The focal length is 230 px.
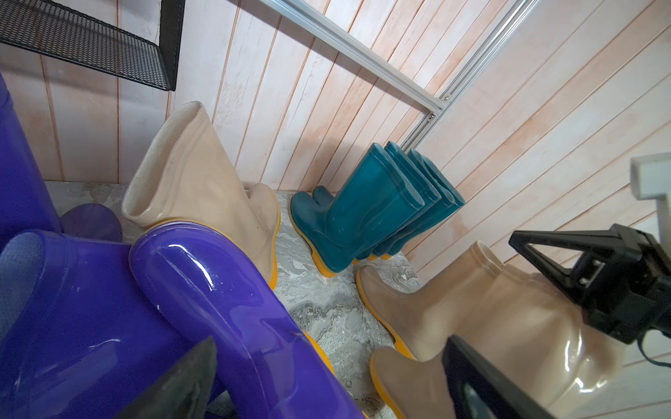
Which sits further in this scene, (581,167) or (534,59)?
(534,59)

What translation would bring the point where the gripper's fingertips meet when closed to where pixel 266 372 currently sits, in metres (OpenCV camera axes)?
(-0.051, 0.068, 0.093)

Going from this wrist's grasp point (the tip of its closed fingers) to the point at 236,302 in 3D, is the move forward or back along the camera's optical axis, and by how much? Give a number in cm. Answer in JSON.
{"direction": "forward", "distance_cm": 11.6}

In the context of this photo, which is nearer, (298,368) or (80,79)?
(298,368)

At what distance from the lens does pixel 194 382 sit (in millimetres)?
79

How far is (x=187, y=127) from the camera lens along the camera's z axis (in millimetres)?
255

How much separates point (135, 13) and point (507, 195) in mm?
845

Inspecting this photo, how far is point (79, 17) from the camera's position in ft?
0.830

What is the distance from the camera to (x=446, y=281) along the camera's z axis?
426 millimetres

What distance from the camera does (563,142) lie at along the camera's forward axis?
1.853 ft

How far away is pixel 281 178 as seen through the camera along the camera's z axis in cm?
65.9

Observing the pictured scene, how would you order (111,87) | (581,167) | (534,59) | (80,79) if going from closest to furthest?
(80,79)
(111,87)
(581,167)
(534,59)

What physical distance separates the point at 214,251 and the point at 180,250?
2.7cm

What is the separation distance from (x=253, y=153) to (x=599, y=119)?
2.587 feet

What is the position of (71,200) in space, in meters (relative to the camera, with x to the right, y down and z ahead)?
(-0.410, -0.021, 0.371)

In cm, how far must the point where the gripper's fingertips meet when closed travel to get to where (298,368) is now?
13.2

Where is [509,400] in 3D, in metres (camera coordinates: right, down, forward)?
(0.048, 0.046, 0.062)

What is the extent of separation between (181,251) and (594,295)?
38.0 centimetres

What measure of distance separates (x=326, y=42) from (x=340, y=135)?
0.249 metres

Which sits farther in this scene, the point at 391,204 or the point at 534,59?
the point at 534,59

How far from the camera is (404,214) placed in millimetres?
423

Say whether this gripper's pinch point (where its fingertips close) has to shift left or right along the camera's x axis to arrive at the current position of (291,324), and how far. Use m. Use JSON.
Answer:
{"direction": "left", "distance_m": 0.040}

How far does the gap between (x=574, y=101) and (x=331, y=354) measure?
760 mm

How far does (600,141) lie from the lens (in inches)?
20.61

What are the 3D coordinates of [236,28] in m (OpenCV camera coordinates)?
(-0.151, -0.281, 0.379)

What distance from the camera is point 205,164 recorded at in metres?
0.267

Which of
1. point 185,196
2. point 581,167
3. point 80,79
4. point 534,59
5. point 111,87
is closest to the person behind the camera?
point 185,196
